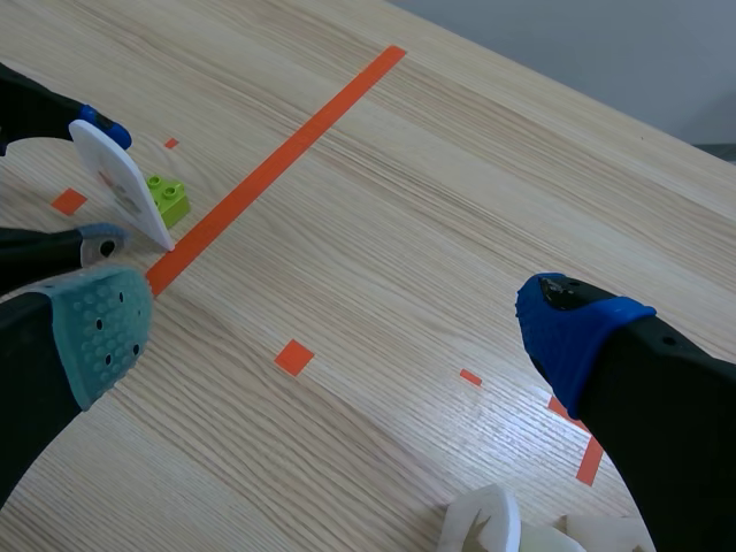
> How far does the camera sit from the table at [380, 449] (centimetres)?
28 cm
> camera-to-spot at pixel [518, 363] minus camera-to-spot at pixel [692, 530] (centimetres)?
25 cm
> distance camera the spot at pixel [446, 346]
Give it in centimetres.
32 cm
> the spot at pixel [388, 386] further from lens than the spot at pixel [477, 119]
nope
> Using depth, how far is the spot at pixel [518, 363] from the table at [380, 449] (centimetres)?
11 cm
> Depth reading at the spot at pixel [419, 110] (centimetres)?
43 cm
